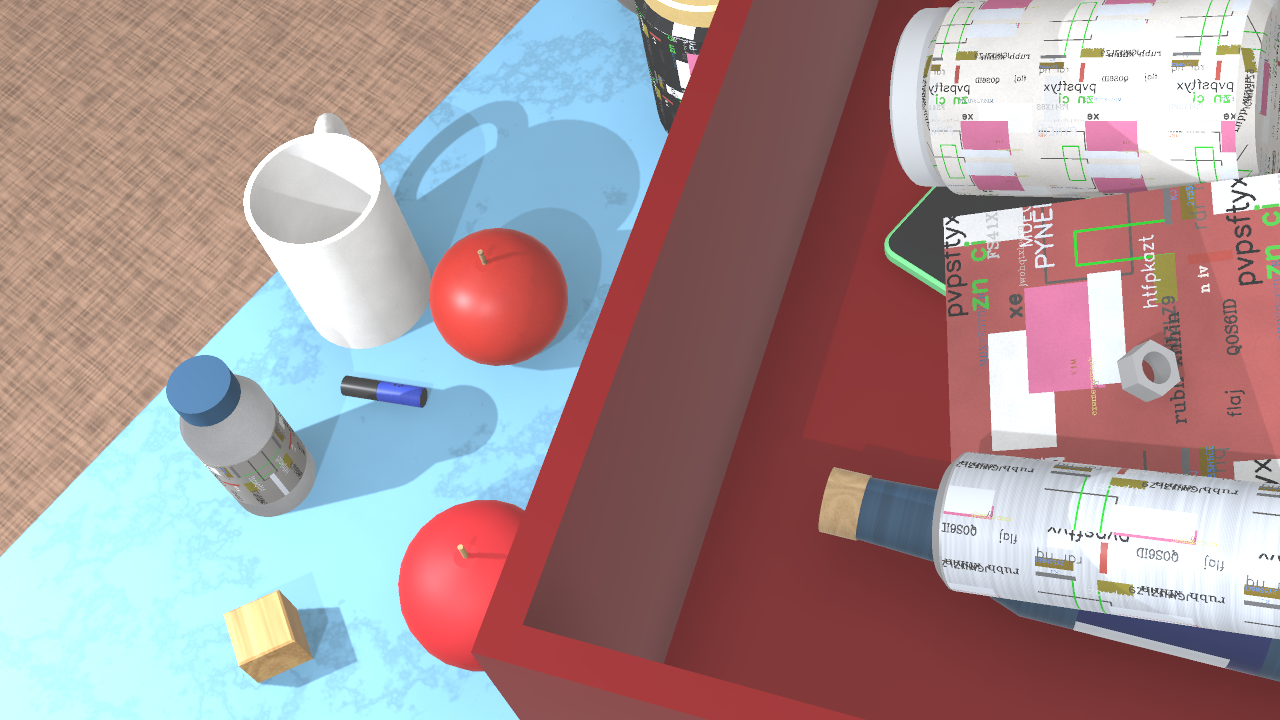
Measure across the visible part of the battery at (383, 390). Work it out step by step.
Real size ≈ 4.6 cm
Edge pixels: (341, 384), (426, 398)
Apparent size = sqrt((426 - 341)^2 + (398 - 384)^2) = 86 px
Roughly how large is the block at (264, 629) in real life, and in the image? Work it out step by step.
Real size ≈ 3.6 cm
Edge pixels: (252, 602), (283, 671)
Apparent size = sqrt((283 - 252)^2 + (671 - 602)^2) = 76 px
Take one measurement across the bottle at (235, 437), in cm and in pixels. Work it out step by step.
Real size ≈ 4.1 cm
Edge pixels: (203, 462), (275, 407)
Apparent size = sqrt((275 - 203)^2 + (462 - 407)^2) = 91 px
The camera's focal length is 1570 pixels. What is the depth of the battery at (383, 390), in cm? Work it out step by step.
Distance = focal length * real size / apparent size = 1570 * 4.6 / 86 = 84.0 cm
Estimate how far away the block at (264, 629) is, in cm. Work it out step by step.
Distance = focal length * real size / apparent size = 1570 * 3.6 / 76 = 74.4 cm
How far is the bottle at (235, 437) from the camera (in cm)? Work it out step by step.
Distance = focal length * real size / apparent size = 1570 * 4.1 / 91 = 70.7 cm
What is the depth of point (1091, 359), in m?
0.619
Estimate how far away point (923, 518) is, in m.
0.684
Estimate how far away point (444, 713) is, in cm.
72.1
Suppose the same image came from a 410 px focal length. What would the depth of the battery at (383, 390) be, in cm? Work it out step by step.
Distance = focal length * real size / apparent size = 410 * 4.6 / 86 = 21.9 cm
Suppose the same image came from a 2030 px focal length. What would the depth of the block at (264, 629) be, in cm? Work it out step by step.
Distance = focal length * real size / apparent size = 2030 * 3.6 / 76 = 96.2 cm
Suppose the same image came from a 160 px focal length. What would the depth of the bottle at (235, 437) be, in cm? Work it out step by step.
Distance = focal length * real size / apparent size = 160 * 4.1 / 91 = 7.2 cm
